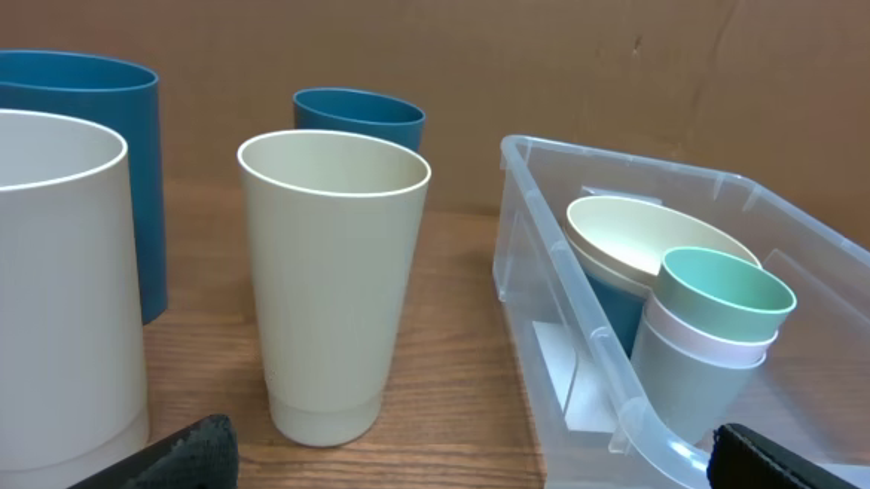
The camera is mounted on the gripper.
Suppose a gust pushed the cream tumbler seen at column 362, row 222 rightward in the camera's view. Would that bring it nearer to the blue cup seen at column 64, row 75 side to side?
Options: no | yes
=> no
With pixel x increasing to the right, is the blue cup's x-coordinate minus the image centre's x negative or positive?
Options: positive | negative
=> negative
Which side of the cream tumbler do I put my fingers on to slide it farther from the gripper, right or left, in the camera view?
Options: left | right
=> right
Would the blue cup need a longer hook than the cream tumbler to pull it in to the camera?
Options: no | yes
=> yes
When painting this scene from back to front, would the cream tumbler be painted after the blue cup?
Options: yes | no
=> yes
